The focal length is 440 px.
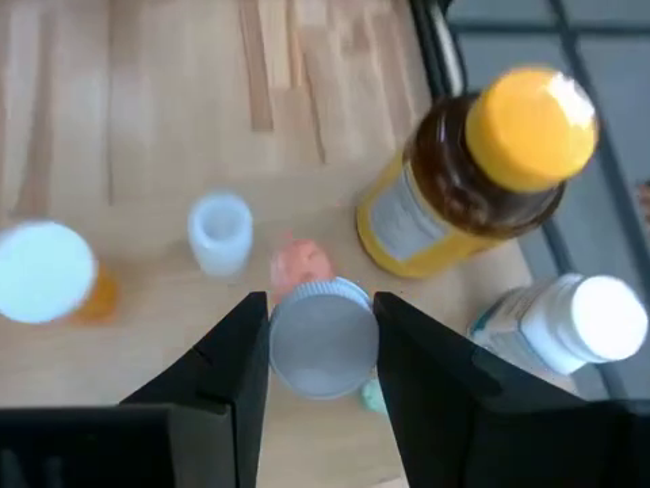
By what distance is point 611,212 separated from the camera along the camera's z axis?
1545 mm

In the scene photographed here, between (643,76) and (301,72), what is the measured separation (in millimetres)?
1819

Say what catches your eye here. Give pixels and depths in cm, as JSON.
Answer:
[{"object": "white-capped bottle", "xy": [321, 338], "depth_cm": 10.2}, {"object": "amber bottle", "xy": [475, 176], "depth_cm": 18.6}]

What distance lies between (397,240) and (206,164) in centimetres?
26.7

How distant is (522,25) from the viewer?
1.711 meters

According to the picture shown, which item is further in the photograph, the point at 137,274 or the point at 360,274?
the point at 360,274

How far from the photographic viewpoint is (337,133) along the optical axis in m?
0.481

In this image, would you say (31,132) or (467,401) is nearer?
(467,401)

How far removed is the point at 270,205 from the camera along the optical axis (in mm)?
286

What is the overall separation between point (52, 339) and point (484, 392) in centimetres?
25.1

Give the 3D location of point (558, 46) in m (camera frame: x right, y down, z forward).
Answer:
(0.874, -0.741, 1.713)

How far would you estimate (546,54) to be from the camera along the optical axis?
5.544ft

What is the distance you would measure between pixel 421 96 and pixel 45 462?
536mm

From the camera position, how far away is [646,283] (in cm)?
149.0

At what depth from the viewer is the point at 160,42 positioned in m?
0.467

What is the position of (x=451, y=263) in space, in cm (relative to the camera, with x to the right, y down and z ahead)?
(6.7, 1.0, 24.0)

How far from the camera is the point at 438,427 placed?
7.4 cm

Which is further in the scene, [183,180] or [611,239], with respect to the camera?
[611,239]
